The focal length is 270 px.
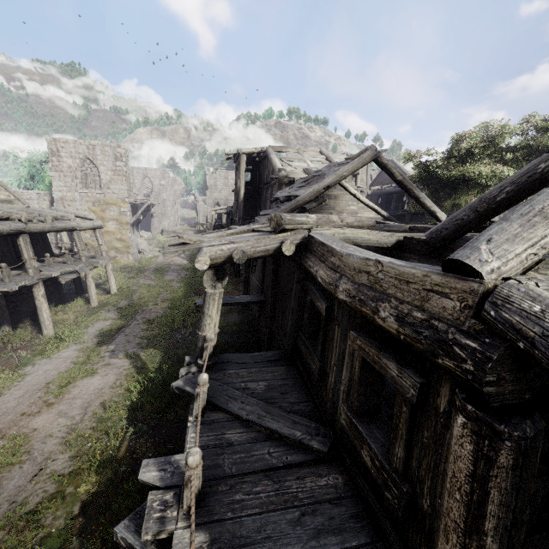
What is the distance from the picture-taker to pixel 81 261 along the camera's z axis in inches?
635

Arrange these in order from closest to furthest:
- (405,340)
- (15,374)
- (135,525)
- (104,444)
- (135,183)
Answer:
(405,340)
(135,525)
(104,444)
(15,374)
(135,183)

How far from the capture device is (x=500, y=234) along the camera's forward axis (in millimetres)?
2205

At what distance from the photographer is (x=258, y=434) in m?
4.52

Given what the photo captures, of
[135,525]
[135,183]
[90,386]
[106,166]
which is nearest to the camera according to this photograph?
[135,525]

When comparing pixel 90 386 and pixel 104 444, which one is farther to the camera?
pixel 90 386

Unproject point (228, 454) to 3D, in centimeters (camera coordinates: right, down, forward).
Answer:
(-69, 271, 414)

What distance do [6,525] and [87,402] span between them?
129 inches

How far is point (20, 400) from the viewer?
7.89 m

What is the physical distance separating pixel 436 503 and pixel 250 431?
289 centimetres

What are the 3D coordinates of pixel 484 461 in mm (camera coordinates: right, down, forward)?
(1474, 1318, 1930)

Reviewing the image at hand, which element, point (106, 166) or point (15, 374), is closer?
point (15, 374)

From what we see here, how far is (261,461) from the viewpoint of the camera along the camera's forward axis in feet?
13.2

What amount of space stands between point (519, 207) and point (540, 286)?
803mm

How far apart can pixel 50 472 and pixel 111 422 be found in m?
1.61

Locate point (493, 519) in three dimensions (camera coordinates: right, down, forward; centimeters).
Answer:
(153, 171, 192)

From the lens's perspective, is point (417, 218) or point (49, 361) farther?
point (417, 218)

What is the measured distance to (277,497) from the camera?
3.55 m

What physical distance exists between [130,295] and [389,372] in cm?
1892

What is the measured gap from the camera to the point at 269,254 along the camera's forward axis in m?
6.21

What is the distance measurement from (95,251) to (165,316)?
696 cm

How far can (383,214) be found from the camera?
1669 centimetres

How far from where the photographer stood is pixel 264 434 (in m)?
4.52
